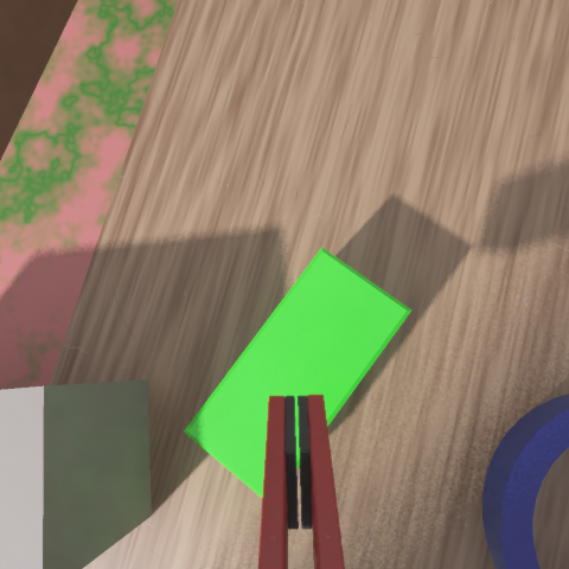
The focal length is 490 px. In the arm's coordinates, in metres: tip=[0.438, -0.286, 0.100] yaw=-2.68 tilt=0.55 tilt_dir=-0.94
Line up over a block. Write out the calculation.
Block: at (296, 360)
Where the gripper would land: (311, 412)
Gap right in the image: about -0.005 m
Gap up in the image: about 0.019 m
Image right, in the arm's axes = (cos(yaw), sin(yaw)) = (cos(-2.68), sin(-2.68)) = (-0.895, -0.445)
Image up, in the arm's axes = (-sin(yaw), cos(yaw)) = (0.445, -0.895)
Move = gap right * image right + gap up * image up = -0.005 * (-0.895, -0.445) + 0.019 * (0.445, -0.895) = (0.013, -0.015) m
New position = tip + move = (0.438, -0.286) + (0.013, -0.015) = (0.451, -0.301) m
Distance to move = sqrt(0.013^2 + (-0.015)^2) = 0.01985 m
Already lined up (within 0.02 m)? 0.01985 < 0.02, so yes
